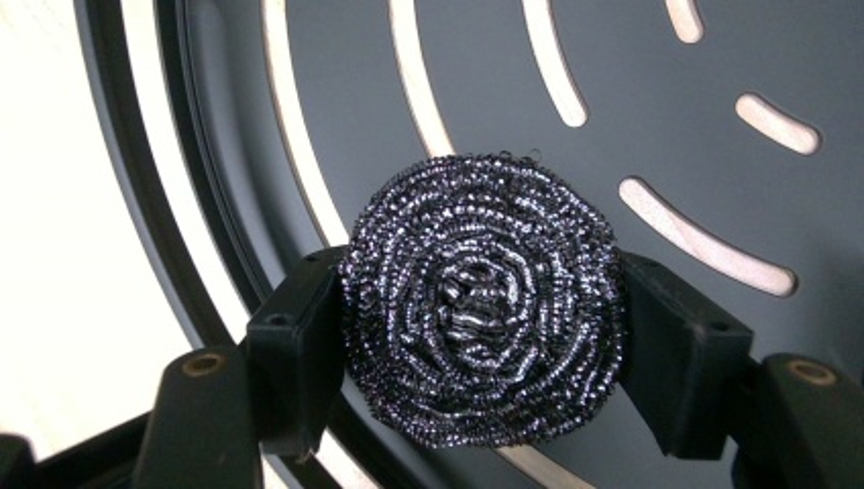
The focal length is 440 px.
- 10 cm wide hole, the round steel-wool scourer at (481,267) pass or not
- yes
